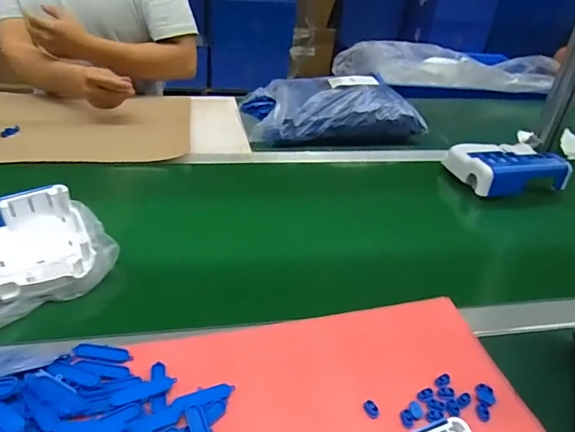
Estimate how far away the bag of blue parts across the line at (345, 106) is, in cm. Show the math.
Edge pixels: (241, 115), (418, 111)
Physical span ≈ 39.2 cm
Apparent span = √((418 − 241)² + (115 − 111)²) = 177 px
Focal length ≈ 460 px
Distance from the camera = focal length × physical span / apparent span = 460 × 39.2 / 177 = 101.9 cm
